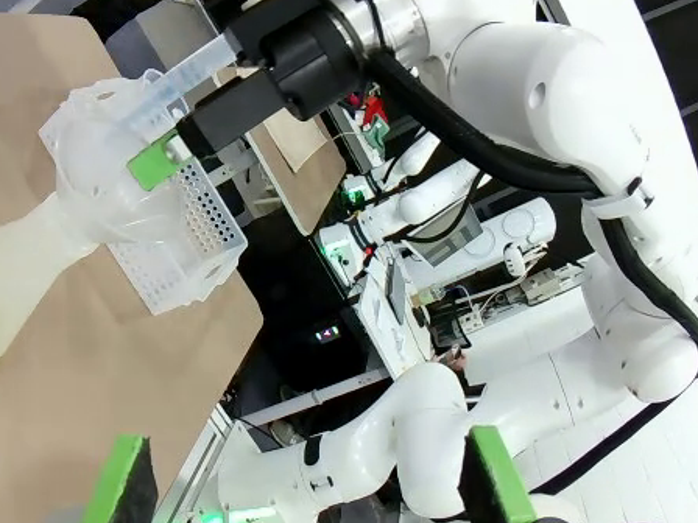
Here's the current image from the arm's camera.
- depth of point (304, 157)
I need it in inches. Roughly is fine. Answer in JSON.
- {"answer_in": 80}
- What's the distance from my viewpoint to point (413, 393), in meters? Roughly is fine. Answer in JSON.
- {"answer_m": 0.78}
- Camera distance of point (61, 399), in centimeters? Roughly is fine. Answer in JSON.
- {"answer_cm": 46}
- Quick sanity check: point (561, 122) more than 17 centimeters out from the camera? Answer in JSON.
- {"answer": true}
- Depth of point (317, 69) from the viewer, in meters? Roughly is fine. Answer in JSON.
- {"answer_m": 0.36}
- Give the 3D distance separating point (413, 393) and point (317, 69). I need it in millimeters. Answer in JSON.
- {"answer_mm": 533}
